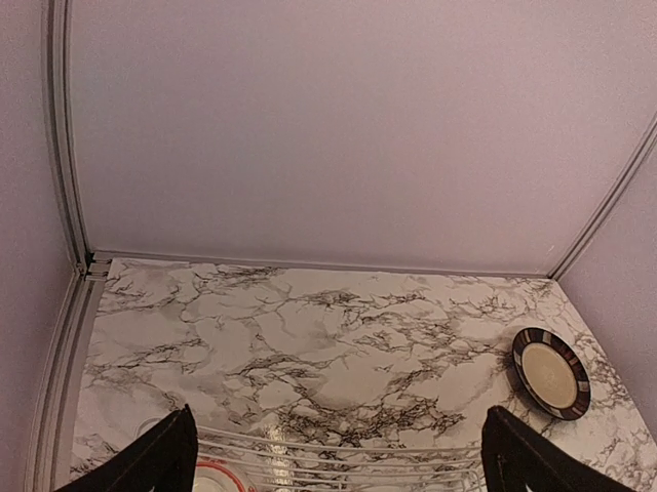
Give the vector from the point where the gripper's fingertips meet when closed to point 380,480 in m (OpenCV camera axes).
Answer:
(0.056, 0.235, 0.278)

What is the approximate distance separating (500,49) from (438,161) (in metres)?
0.220

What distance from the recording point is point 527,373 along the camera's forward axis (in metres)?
0.570

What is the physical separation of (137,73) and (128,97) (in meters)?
0.037

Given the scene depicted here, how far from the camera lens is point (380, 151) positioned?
52.6 centimetres

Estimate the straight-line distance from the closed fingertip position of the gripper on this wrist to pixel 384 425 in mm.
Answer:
393

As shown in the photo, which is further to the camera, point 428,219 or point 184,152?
point 428,219

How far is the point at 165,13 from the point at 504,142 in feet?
1.897

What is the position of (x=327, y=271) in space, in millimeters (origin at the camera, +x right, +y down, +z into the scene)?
(-13, 34, 641)

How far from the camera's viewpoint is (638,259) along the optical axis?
0.660 meters

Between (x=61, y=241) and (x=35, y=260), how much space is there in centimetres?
9.4

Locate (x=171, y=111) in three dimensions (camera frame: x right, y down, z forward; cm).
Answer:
(-22.1, -19.1, 40.7)

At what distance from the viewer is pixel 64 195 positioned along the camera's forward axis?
1.361ft

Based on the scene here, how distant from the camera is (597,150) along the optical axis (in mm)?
618

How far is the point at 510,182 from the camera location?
0.631 metres

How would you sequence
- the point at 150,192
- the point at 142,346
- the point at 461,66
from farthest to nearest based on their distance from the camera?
the point at 150,192, the point at 461,66, the point at 142,346

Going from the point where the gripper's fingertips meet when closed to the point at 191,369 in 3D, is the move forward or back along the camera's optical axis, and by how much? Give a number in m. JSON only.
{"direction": "forward", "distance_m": 0.324}

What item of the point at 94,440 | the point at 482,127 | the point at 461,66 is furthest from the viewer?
the point at 482,127

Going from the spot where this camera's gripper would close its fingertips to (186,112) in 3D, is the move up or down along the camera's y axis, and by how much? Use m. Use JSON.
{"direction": "up", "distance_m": 0.244}

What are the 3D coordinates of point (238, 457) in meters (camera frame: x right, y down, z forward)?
(-0.114, 0.242, 0.349)

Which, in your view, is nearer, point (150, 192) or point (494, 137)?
point (150, 192)

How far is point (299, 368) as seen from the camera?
18.52 inches

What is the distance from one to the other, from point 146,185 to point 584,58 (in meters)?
0.794

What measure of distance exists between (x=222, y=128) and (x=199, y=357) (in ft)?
1.039

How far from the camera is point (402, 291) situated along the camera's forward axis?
658 millimetres

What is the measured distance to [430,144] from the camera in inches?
21.03

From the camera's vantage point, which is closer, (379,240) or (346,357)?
(346,357)
